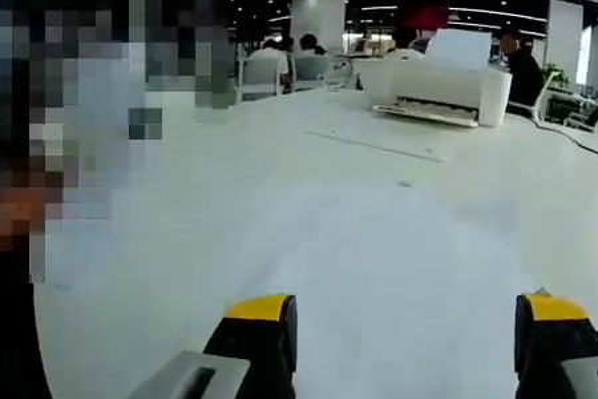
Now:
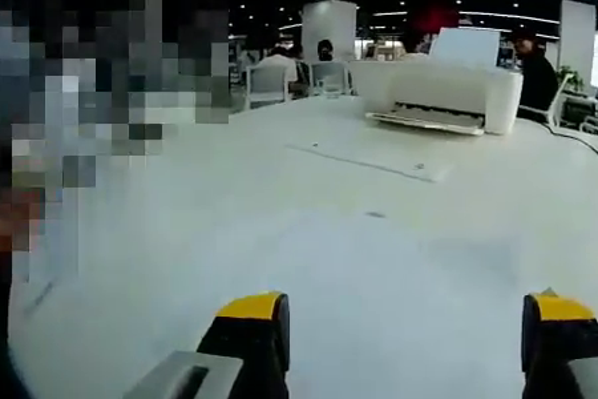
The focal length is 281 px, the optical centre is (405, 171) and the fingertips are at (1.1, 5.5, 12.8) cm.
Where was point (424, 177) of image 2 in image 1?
[433, 160]
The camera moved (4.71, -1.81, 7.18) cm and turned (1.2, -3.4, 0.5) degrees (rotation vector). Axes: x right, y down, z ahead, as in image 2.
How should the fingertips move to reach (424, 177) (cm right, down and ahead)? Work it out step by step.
Same point in image 1: (433, 160)
Lens distortion: small
Without the rotation = (433, 160) rotated by (-1.2, 3.4, -0.5) degrees = (450, 166)
Shift in x = 450 - 424 = 26 px
Pixels from centre = 450 - 405 = 45 px
Depth = (focal length * move right - pixels from centre * move ahead) / shift = (281 * 4.71 - 45 * 7.18) / 26 = (1323.51 - 323.1) / 26 = 1000.41 / 26 = 38.5 cm
Right of the camera = (x - centre x) * depth / focal length = (424 - 405) * 38.5 / 281 = 2.6 cm
Down from the camera = (y - centre y) * depth / focal length = (177 - 171) * 38.5 / 281 = 0.8 cm
Offset = (right, down, depth) - fingertips = (2.6, 0.8, 38.5) - (1.1, 5.5, 12.8) = (1.5, -4.7, 25.7) cm
Between the fingers? no
